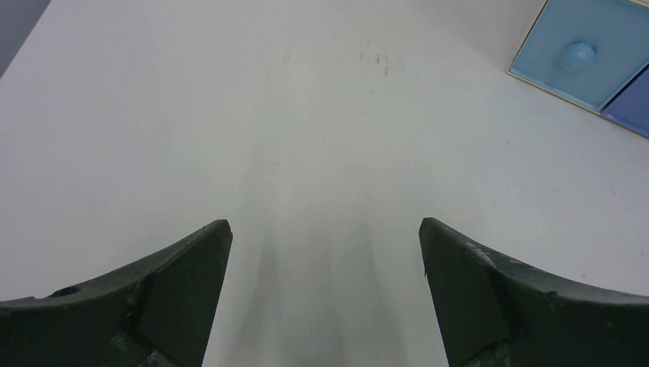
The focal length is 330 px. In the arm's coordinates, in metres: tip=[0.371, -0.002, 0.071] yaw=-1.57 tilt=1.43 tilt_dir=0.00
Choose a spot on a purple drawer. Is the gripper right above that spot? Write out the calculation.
Purple drawer: pixel (627, 110)
Where the gripper would land: (331, 267)
Gap right in the image: about 0.219 m
Gap up in the image: about 0.106 m
Image right, in the arm's axes = (cos(yaw), sin(yaw)) = (cos(-1.57), sin(-1.57)) = (0.001, -1.000)
Image up, in the arm's axes = (-sin(yaw), cos(yaw)) = (1.000, 0.001)
Move = gap right * image right + gap up * image up = 0.219 * (0.001, -1.000) + 0.106 * (1.000, 0.001) = (0.106, -0.219) m
Target = tip + move = (0.371, -0.002) + (0.106, -0.219) = (0.477, -0.221) m
Distance to move = sqrt(0.106^2 + (-0.219)^2) = 0.243 m
Lined up (within 0.02 m)? 0.243 >= 0.02, so no
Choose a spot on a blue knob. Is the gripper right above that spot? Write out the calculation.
Blue knob: pixel (578, 56)
Where the gripper would land: (331, 267)
Gap right in the image: about 0.177 m
Gap up in the image: about 0.132 m
Image right, in the arm's axes = (cos(yaw), sin(yaw)) = (cos(-1.57), sin(-1.57)) = (0.001, -1.000)
Image up, in the arm's axes = (-sin(yaw), cos(yaw)) = (1.000, 0.001)
Move = gap right * image right + gap up * image up = 0.177 * (0.001, -1.000) + 0.132 * (1.000, 0.001) = (0.132, -0.177) m
Target = tip + move = (0.371, -0.002) + (0.132, -0.177) = (0.503, -0.179) m
Distance to move = sqrt(0.132^2 + (-0.177)^2) = 0.221 m
Lined up (within 0.02 m)? 0.221 >= 0.02, so no
